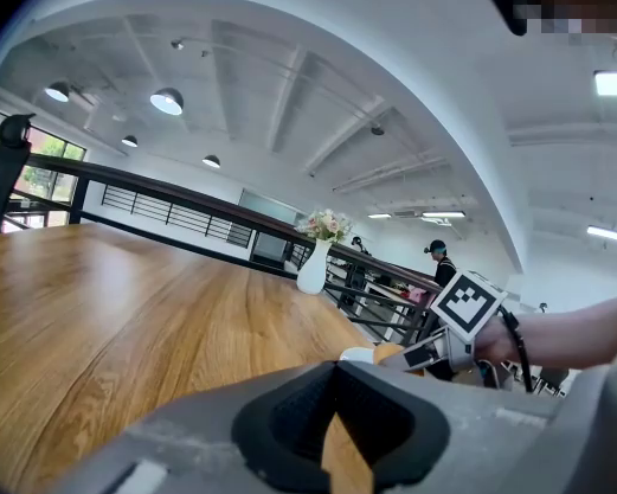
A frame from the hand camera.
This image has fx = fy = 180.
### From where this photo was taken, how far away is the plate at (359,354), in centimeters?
about 30.8 cm

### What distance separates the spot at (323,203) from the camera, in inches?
about 238.4 in

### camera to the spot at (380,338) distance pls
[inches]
about 76.4 in

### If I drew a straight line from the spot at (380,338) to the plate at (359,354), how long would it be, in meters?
about 2.041 m

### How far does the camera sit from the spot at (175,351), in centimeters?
about 18.5 cm

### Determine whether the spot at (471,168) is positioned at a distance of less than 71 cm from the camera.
no

